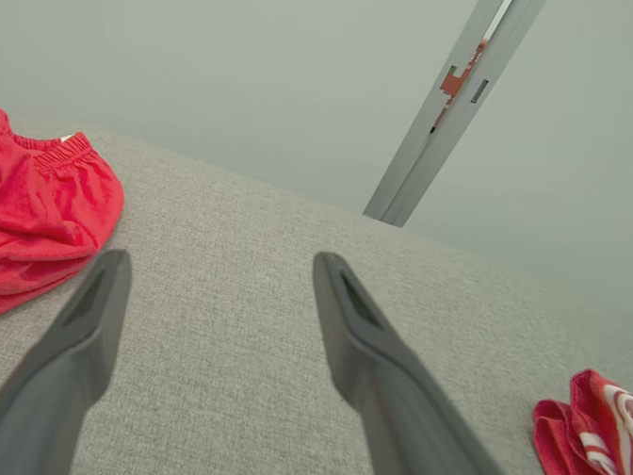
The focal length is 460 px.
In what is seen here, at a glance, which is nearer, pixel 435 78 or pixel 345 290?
pixel 345 290

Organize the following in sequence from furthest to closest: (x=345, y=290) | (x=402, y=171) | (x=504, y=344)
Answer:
1. (x=402, y=171)
2. (x=504, y=344)
3. (x=345, y=290)

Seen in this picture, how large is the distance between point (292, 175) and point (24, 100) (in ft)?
1.509

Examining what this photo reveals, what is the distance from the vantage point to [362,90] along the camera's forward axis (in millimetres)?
714

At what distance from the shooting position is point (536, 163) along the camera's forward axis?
789mm

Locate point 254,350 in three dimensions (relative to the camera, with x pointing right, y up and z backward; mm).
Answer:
(-34, -62, -252)

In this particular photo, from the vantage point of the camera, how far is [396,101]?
72.6 cm

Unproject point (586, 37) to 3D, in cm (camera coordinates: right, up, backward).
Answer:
(35.5, 26.9, -70.3)

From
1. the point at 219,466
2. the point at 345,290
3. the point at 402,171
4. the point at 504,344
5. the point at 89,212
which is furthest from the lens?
the point at 402,171

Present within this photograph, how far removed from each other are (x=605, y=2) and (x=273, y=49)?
0.433 metres

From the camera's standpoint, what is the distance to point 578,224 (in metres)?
0.844

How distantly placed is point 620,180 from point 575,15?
0.266 metres

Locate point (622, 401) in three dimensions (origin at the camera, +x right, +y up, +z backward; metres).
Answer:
(0.158, -0.086, -0.278)

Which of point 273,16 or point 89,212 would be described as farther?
point 273,16

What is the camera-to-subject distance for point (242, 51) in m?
0.669

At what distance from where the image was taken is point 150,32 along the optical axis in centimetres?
64.1

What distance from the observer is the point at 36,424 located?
5.8 cm

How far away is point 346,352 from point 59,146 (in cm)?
29.1

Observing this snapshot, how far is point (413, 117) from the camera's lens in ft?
2.429

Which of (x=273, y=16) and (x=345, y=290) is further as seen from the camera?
(x=273, y=16)

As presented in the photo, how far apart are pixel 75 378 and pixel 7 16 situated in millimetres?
771

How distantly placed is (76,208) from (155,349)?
3.97 inches

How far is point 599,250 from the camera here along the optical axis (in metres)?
0.869
